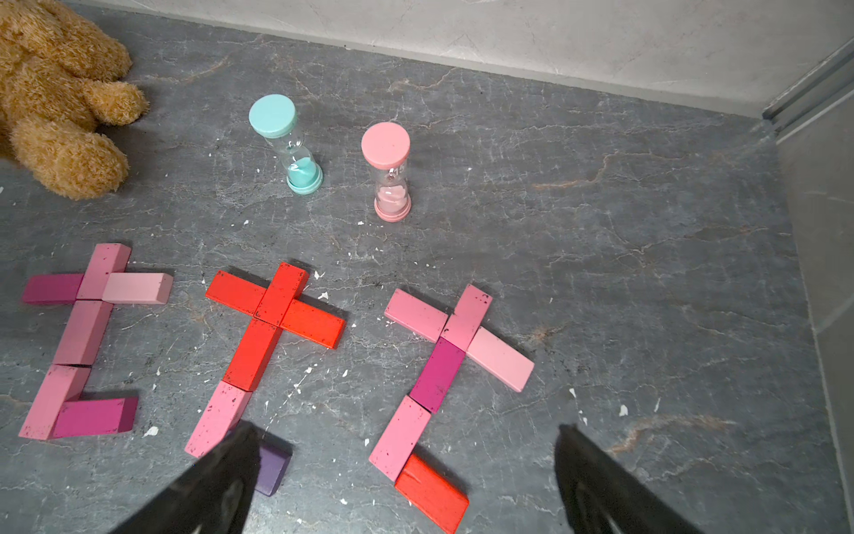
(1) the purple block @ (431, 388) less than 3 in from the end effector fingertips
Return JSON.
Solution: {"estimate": false}
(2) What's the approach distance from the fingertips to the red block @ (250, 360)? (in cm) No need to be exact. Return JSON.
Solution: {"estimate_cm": 16}
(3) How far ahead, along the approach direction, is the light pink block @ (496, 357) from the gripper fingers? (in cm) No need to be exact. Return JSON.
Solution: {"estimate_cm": 16}
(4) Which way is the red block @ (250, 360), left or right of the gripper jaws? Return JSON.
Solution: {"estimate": "left"}
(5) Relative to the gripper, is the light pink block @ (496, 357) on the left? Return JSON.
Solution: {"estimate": false}
